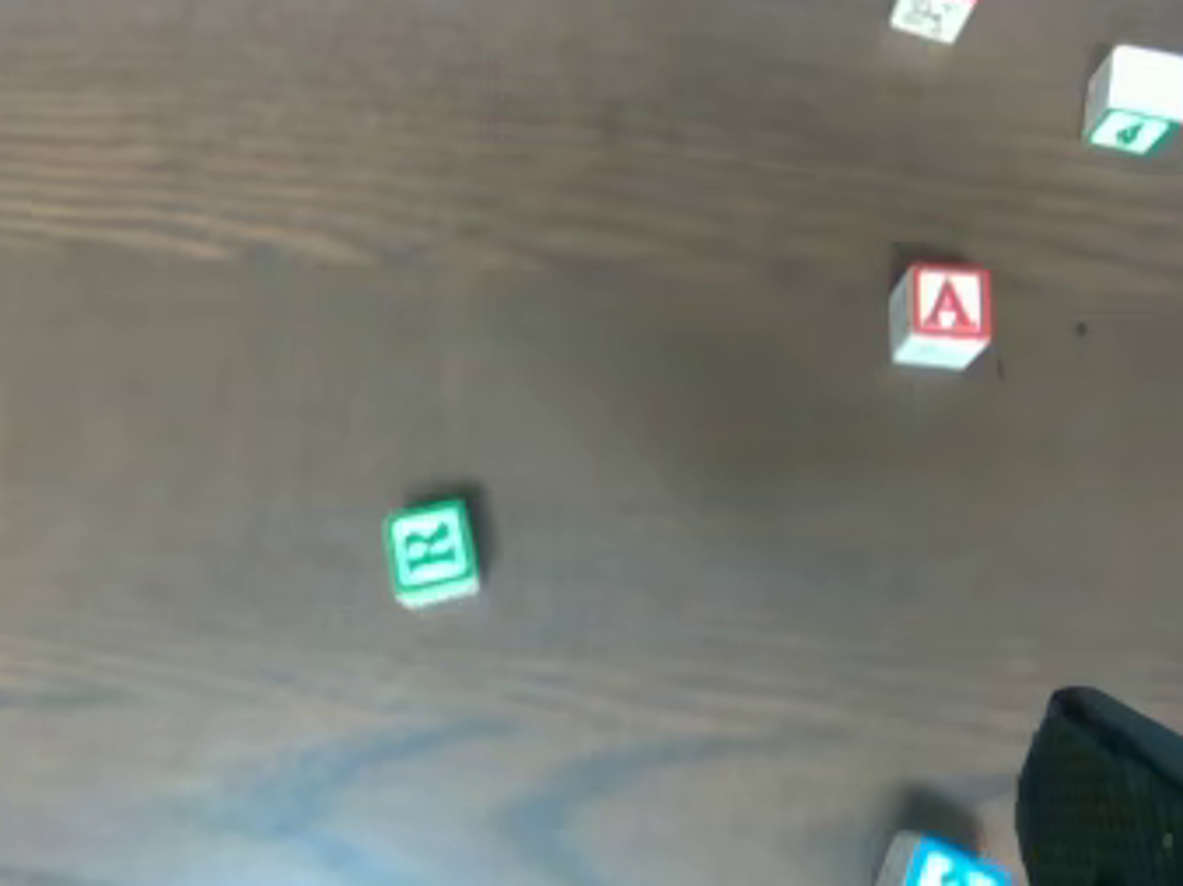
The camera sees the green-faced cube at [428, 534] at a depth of 41.2 cm.
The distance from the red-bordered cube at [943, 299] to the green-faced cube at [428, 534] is 21.3 cm.
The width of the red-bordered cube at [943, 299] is 3.6 cm.
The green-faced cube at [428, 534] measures 3.2 cm across.
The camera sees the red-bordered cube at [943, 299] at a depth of 43.2 cm.
